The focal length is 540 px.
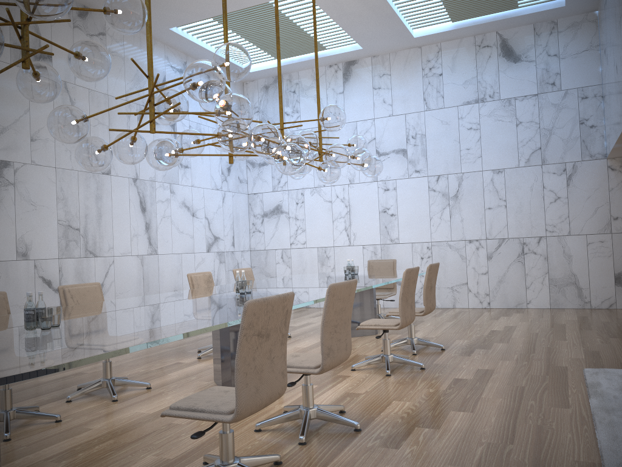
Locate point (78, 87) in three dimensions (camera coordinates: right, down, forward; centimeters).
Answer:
(-338, -213, 784)

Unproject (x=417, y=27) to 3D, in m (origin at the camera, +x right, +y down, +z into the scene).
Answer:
(1.92, -3.71, 9.68)

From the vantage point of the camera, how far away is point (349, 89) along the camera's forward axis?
10.9 meters

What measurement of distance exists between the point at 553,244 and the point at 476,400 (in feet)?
19.8

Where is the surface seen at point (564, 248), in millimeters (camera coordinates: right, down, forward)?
(4355, 256, 9250)

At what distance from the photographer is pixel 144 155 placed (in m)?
4.53

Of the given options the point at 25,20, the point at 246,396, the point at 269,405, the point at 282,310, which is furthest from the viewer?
the point at 269,405

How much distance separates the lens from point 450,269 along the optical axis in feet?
33.0

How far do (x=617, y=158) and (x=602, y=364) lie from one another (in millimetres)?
5110

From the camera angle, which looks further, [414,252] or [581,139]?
[414,252]

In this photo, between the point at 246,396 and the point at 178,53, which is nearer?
the point at 246,396

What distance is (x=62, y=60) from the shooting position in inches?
300

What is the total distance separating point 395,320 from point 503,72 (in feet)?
20.5

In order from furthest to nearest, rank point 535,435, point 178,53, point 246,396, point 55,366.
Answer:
point 178,53, point 535,435, point 246,396, point 55,366

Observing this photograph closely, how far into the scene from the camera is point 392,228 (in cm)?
1054

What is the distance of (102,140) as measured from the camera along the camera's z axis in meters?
4.27

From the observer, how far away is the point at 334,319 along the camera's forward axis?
139 inches

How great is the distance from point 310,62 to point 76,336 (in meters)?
9.22

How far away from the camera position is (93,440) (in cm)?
363

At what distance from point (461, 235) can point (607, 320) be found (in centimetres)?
293

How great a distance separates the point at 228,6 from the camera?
8288mm

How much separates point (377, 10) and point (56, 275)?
6.29 meters

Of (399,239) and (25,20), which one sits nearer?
(25,20)
